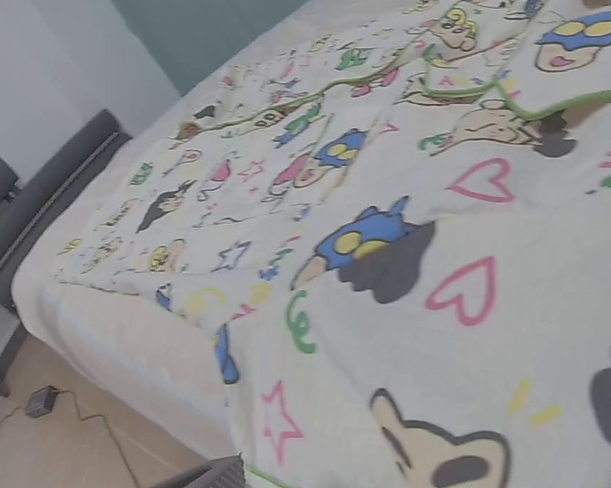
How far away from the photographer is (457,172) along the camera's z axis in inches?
4.98

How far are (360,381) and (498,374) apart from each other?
4.3 centimetres

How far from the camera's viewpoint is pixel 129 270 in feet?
0.934

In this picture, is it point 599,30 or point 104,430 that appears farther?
point 104,430

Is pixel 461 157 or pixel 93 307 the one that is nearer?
pixel 461 157

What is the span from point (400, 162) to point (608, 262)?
9.9 centimetres

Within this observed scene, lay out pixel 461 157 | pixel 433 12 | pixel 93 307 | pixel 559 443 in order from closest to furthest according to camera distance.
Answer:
pixel 559 443, pixel 461 157, pixel 93 307, pixel 433 12

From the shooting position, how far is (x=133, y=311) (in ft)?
0.824

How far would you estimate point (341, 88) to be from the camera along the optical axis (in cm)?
28.3

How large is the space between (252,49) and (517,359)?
39.61 inches

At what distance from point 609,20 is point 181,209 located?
0.299 m

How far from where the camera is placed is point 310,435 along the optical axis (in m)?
0.116

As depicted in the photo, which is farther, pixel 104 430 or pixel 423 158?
pixel 104 430

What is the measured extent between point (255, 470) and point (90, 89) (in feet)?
8.338

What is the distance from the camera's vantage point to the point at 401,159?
0.522 feet

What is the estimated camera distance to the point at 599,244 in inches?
3.09

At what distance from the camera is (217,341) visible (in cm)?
15.6

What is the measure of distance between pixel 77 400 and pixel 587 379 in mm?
1459

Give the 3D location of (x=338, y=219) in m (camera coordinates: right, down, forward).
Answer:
(0.014, -0.011, 0.160)

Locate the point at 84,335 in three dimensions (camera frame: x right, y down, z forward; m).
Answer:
(-0.200, 0.076, 0.317)

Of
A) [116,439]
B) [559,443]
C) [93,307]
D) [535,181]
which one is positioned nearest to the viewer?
[559,443]

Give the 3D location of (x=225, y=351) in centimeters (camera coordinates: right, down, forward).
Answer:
(-3.4, 4.3, 15.2)

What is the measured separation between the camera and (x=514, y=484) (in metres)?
0.066
